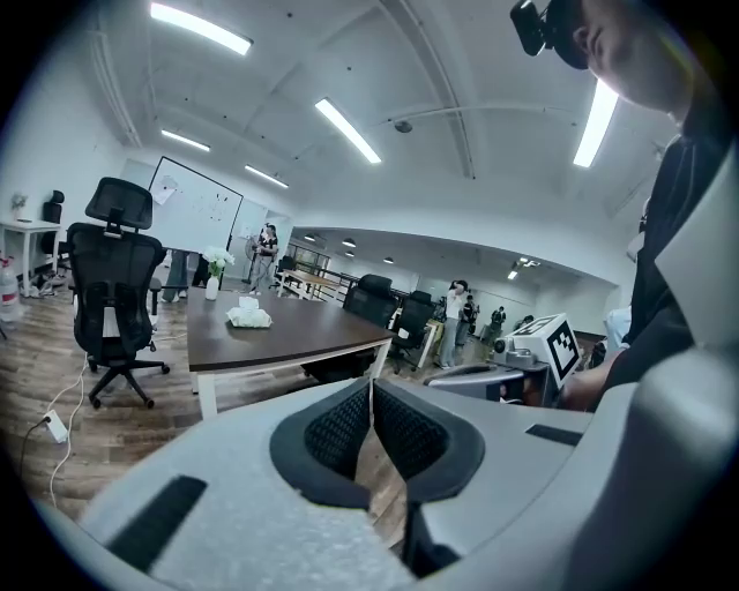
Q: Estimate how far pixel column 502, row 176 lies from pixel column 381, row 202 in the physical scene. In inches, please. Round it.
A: ~97 inches
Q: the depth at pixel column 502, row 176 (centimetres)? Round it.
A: ~228 centimetres
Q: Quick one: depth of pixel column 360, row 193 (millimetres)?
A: ~3934 millimetres
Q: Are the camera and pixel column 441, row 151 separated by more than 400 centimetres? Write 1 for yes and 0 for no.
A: 0
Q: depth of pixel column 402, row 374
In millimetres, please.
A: ~2204 millimetres
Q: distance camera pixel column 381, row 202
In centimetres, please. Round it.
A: ~361 centimetres
